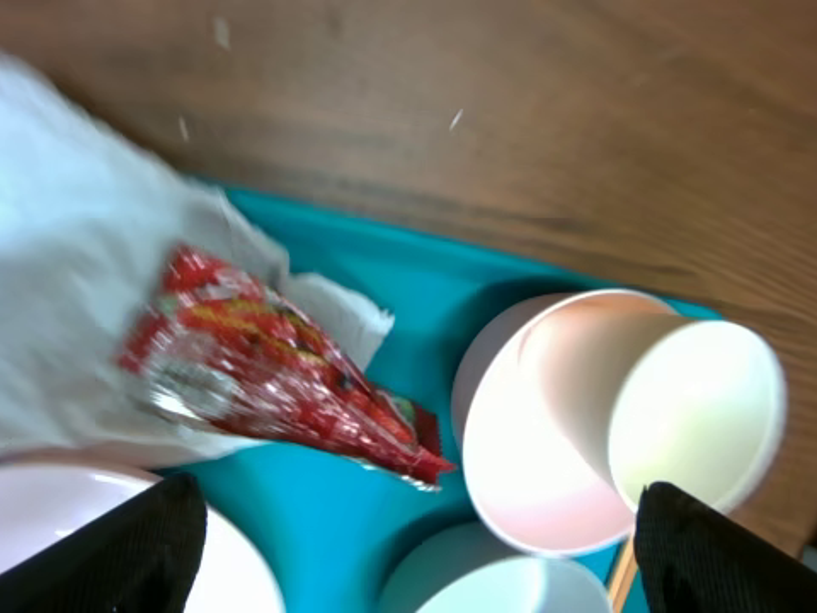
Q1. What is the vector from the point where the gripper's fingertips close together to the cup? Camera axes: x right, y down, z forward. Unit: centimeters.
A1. (9.7, 0.5, 9.8)

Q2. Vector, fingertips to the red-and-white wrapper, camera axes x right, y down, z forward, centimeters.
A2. (-5.2, -1.3, 10.6)

